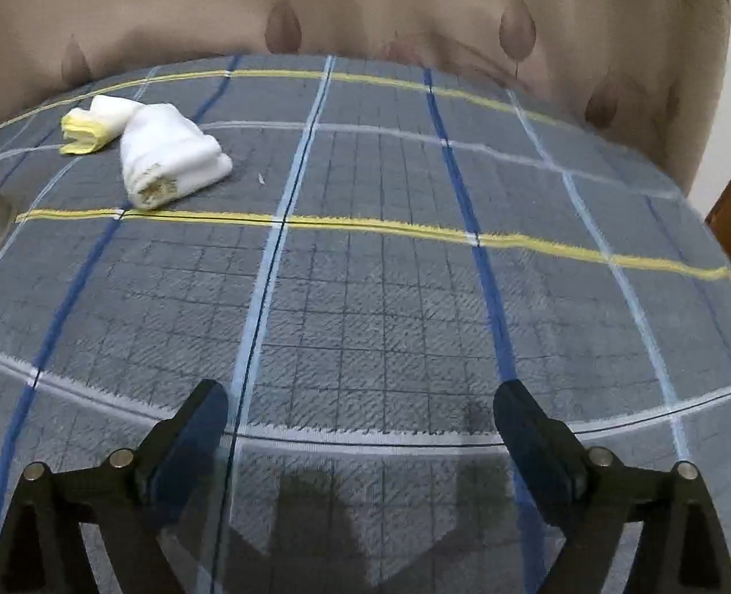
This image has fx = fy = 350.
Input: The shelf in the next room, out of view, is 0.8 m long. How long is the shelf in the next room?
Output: 0.8 m
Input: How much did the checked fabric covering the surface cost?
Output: Can't tell from the photo
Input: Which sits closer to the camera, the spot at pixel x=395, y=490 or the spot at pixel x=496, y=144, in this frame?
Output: The spot at pixel x=395, y=490
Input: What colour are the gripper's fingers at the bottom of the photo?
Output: Black
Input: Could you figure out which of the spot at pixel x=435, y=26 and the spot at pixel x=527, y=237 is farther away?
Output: The spot at pixel x=435, y=26
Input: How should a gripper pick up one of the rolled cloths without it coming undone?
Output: Grip it gently around the middle
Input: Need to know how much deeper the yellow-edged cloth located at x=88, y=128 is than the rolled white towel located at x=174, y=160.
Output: 35 millimeters
